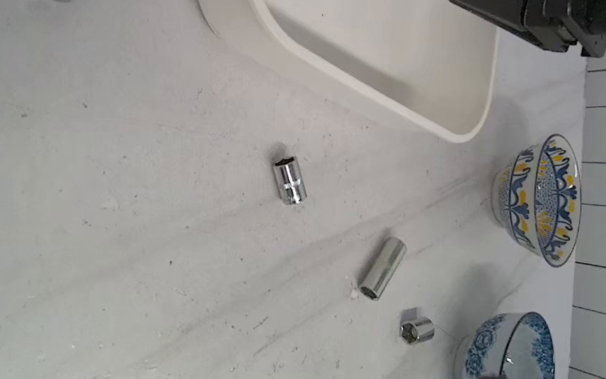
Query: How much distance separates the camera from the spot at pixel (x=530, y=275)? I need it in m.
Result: Roughly 0.644 metres
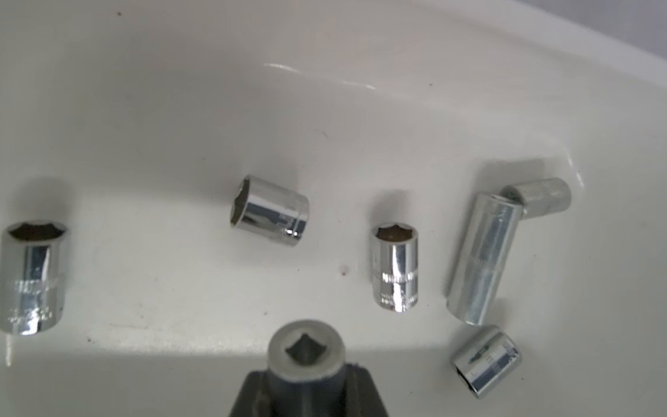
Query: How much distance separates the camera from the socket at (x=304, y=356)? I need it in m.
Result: Roughly 0.087 metres
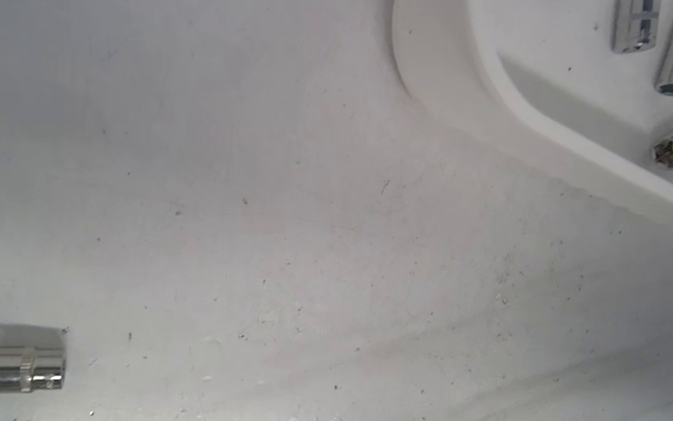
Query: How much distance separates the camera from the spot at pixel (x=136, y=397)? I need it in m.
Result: Roughly 0.175 metres
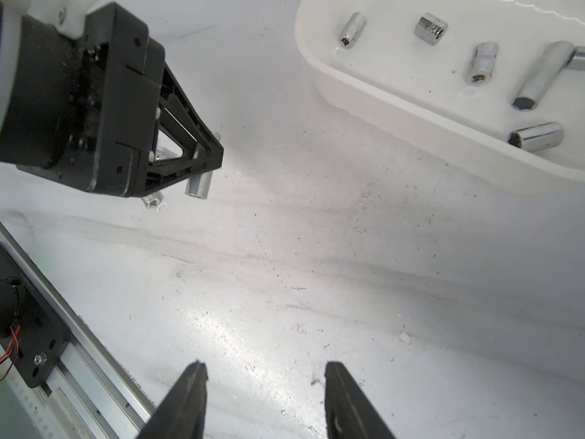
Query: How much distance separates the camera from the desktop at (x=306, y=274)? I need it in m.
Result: Roughly 0.246 metres
